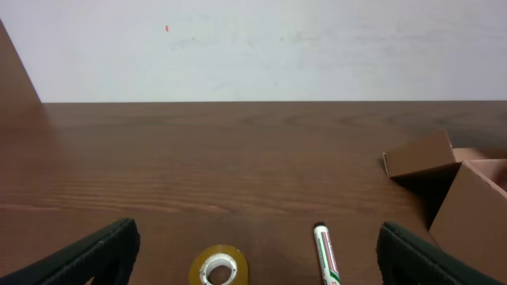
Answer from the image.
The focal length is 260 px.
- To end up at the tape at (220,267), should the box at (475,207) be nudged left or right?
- Left.
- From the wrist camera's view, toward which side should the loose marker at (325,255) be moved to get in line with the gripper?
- Left.
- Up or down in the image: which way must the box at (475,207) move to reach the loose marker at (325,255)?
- Down.
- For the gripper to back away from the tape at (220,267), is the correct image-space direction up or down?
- Up.
